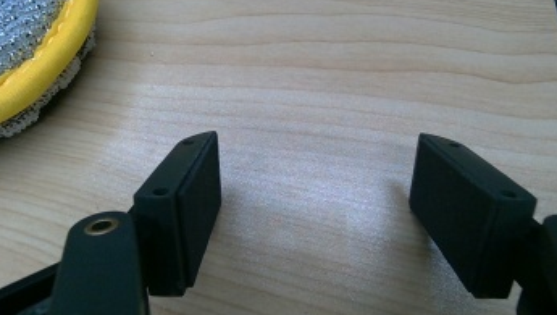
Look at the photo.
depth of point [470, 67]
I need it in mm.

roughly 133 millimeters

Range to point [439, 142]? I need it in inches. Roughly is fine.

roughly 3 inches

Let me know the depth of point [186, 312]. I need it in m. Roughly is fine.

roughly 0.10 meters

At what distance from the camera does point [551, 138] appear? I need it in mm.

roughly 119 millimeters

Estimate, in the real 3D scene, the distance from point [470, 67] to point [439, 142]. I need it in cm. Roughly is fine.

roughly 7 centimeters

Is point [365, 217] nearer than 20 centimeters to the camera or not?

yes

